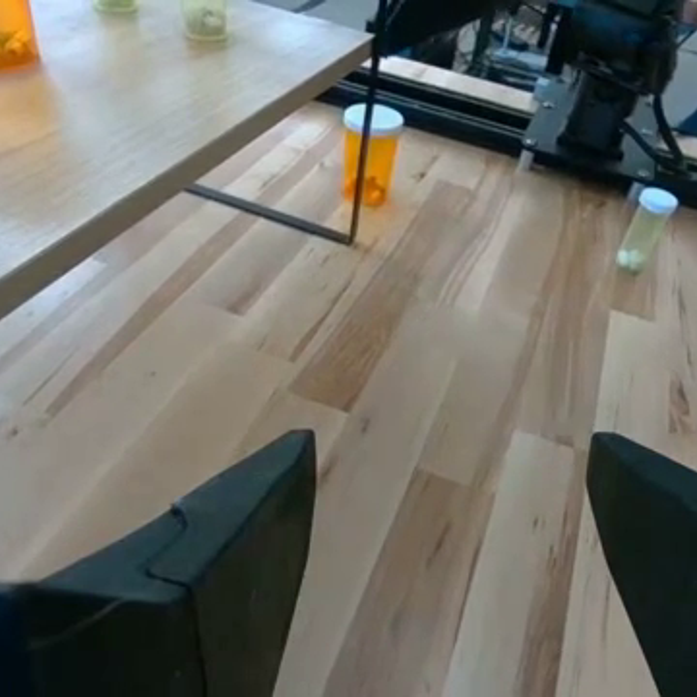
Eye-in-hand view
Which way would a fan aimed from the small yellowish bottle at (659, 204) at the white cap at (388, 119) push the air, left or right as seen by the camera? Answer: left
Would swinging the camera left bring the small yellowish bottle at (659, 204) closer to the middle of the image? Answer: no
